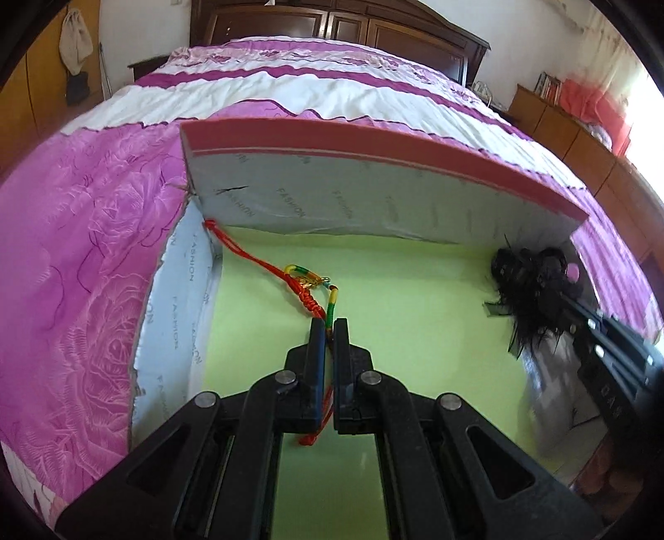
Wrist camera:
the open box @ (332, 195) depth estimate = 12 cm.
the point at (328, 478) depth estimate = 8 cm.
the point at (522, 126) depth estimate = 135 cm.
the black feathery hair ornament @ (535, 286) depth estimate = 14 cm.
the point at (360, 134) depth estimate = 9 cm.
